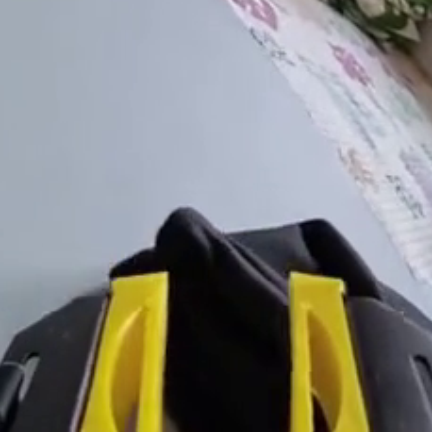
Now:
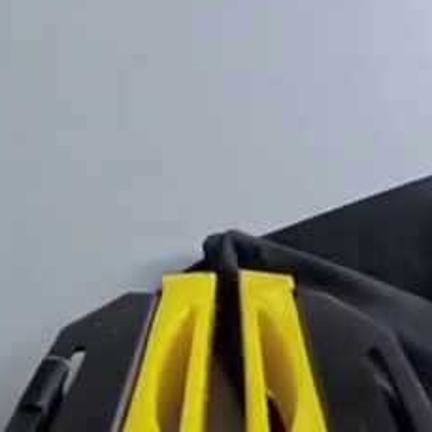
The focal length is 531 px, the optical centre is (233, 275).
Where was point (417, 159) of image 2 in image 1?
[267, 220]
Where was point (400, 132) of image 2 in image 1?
[255, 199]
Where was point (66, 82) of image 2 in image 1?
[2, 107]
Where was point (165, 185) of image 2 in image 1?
[74, 201]
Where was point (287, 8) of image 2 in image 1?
[175, 89]
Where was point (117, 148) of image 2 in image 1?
[39, 165]
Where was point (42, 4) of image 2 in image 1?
out of view
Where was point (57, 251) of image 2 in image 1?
out of view
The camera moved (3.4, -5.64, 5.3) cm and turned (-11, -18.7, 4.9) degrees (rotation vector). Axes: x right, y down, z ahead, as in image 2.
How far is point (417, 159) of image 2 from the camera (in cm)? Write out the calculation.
In image 1: (267, 220)
Lens distortion: too large to triangulate
Depth ≈ 33.4 cm
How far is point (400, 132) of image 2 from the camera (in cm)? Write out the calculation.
In image 1: (255, 199)
Lens distortion: too large to triangulate
Depth ≈ 34.1 cm
